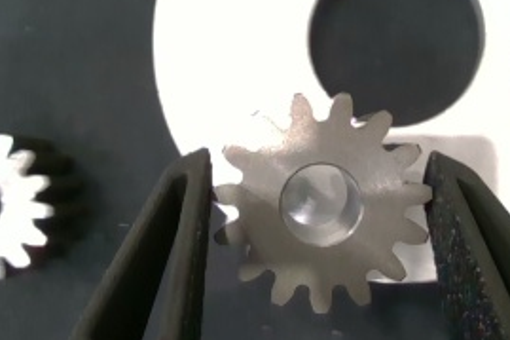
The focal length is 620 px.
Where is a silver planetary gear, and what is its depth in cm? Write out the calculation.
Pixel: (323, 198)
Endpoints: (299, 95), (343, 285)
Span in pixels = sqrt((343 - 299)^2 + (285 - 95)^2) = 195 px
Real span: about 3.6 cm
Depth = focal length * real span / span in pixels = 620 * 3.6 / 195 = 11.4 cm
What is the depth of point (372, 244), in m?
0.115
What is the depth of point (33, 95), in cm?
19.2
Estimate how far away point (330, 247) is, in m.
0.114
